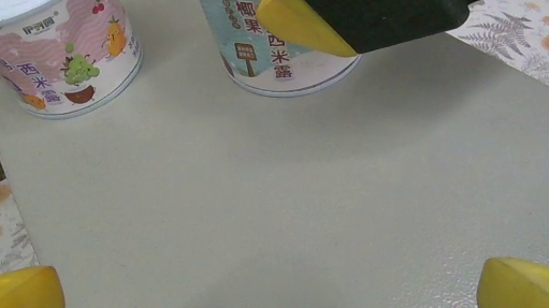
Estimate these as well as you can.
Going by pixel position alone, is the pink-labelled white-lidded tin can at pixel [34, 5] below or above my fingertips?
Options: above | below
above
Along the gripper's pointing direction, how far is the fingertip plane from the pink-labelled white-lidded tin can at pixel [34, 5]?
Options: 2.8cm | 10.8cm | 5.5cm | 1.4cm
10.8cm
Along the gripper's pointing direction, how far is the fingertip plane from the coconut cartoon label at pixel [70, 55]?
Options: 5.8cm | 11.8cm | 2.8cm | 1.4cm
11.8cm
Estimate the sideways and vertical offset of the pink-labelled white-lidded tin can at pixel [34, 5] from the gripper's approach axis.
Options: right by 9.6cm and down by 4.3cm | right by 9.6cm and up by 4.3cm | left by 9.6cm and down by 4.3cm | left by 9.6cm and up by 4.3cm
left by 9.6cm and up by 4.3cm
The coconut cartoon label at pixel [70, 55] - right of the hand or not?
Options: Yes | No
No
